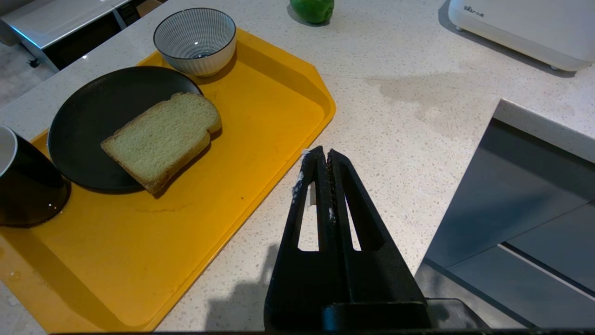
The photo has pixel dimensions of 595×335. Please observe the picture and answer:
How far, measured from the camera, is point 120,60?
0.490m

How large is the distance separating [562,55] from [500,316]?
3.090 ft

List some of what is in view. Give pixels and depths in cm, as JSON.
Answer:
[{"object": "black mug", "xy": [23, 185], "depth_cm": 30.6}]

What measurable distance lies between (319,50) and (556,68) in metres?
0.380

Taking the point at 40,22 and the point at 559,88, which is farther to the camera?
the point at 40,22

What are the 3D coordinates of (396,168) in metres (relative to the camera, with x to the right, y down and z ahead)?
(0.130, -0.001, 0.397)

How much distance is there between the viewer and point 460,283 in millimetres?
1071

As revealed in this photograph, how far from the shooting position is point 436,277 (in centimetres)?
111.5

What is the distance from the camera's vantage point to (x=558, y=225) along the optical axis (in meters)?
0.603

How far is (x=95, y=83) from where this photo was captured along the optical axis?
1.417 feet

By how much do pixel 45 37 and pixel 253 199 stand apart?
4.994 feet

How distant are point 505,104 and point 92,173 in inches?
23.16

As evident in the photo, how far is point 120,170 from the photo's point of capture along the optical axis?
381 mm

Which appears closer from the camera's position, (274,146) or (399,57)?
(274,146)

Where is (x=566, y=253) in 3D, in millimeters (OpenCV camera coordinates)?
(578, 181, 647)

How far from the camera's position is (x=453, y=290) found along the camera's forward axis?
1.090m

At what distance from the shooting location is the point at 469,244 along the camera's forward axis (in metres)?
0.850

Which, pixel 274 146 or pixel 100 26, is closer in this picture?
pixel 274 146
